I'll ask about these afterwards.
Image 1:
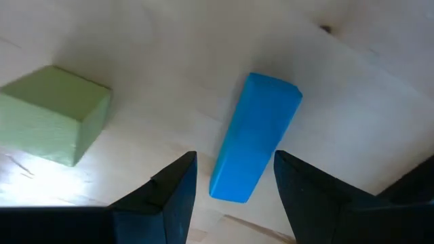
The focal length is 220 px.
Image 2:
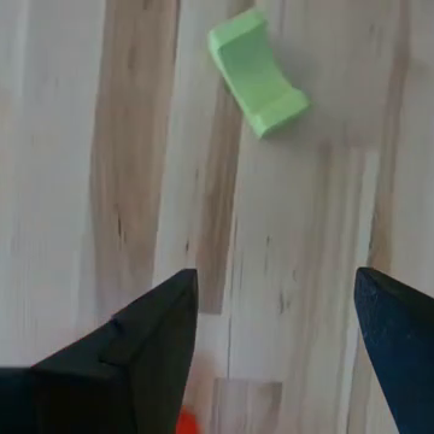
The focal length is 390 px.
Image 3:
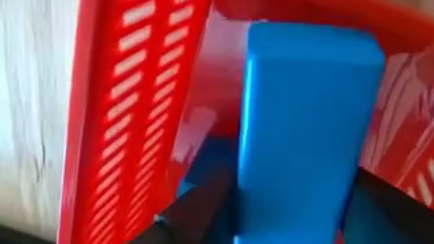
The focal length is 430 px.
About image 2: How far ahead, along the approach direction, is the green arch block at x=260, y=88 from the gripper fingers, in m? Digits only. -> 0.140
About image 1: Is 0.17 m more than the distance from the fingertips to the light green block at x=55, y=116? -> yes
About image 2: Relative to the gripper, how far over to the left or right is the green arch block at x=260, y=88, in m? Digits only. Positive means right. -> -0.003
